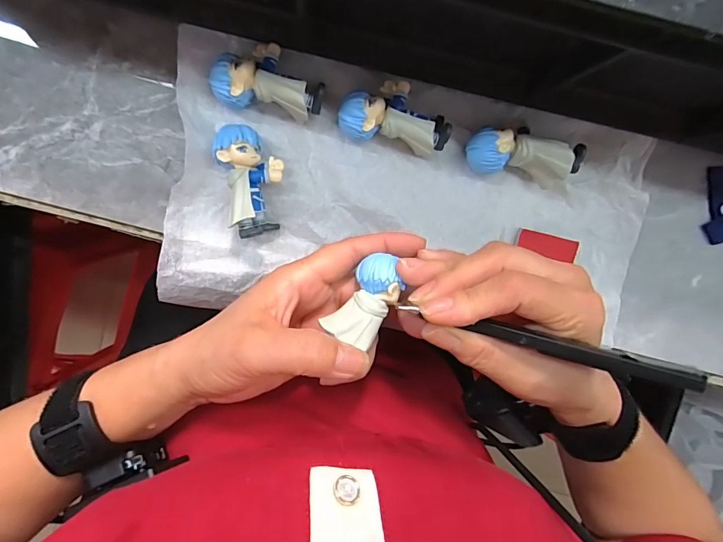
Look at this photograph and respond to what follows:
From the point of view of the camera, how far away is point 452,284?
0.660 ft

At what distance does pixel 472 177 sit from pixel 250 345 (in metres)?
0.171

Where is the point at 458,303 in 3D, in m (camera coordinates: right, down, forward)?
(0.044, 0.015, 0.191)

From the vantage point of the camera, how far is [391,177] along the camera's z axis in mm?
249

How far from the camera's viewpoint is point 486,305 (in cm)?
18.9

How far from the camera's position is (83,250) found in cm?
51.8

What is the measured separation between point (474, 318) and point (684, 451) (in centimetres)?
49.9

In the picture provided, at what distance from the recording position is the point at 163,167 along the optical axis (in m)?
0.232

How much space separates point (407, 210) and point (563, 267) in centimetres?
8.9

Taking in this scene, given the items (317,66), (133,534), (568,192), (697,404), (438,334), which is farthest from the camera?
(697,404)

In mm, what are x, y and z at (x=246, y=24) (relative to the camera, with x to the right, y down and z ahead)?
(-62, -132, 217)

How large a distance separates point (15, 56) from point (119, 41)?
0.056 meters

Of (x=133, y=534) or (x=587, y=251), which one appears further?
(x=587, y=251)

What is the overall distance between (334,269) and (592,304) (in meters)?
0.123

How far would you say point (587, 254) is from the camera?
0.921ft

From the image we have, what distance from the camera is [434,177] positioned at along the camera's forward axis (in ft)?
0.842

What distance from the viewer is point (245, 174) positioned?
0.216 m

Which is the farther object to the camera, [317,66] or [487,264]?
[317,66]

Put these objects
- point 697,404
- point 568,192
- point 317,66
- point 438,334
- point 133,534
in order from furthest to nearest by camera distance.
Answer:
point 697,404 → point 568,192 → point 317,66 → point 438,334 → point 133,534

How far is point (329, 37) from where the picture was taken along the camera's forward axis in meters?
0.228

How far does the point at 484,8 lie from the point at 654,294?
21.5cm

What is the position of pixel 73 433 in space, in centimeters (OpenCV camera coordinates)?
(-14.7, 8.3, 19.9)

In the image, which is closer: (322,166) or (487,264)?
(487,264)
